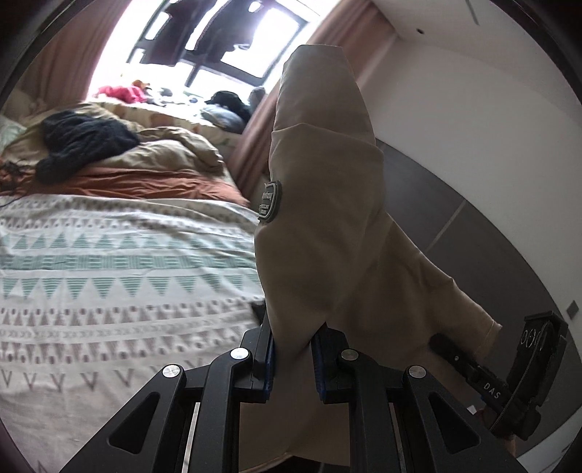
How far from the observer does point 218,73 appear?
67.49 inches

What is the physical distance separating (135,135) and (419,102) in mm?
1882

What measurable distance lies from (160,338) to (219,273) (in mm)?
301

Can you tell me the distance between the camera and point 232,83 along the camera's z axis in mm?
1876

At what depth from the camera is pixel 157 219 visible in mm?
681

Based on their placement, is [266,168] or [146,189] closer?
[146,189]

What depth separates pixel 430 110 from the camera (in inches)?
44.94

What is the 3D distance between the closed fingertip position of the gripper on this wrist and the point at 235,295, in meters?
0.537

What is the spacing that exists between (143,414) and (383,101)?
6.753 feet

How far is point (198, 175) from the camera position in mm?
1019

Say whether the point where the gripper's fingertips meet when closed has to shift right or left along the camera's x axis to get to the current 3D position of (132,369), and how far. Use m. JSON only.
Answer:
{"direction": "left", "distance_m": 0.316}

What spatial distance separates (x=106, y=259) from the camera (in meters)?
0.457

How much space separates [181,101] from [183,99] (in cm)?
4.7

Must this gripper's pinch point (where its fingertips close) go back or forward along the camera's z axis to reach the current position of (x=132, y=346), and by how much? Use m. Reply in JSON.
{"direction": "forward", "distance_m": 0.220}

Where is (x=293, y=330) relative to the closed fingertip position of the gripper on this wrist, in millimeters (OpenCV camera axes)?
(1, -4, -43)

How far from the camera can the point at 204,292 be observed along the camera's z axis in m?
0.582

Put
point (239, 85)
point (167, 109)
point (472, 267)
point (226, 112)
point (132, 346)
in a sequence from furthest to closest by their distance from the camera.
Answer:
point (239, 85), point (226, 112), point (167, 109), point (472, 267), point (132, 346)

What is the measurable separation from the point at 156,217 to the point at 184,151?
49.4 cm

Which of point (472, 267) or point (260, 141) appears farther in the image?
point (260, 141)

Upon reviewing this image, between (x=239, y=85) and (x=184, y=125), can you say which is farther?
(x=239, y=85)

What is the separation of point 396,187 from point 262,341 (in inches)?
60.58

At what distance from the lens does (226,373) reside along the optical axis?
66 millimetres

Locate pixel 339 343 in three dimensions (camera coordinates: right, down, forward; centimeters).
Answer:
(2.0, 3.8, 8.7)

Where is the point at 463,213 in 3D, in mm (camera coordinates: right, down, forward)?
(1010, -237, 1027)

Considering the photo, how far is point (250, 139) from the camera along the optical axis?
1475 mm

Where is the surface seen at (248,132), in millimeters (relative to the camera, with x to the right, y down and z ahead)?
(-327, -900, 1477)

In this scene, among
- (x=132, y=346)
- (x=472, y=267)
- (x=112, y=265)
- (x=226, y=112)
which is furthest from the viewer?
(x=226, y=112)
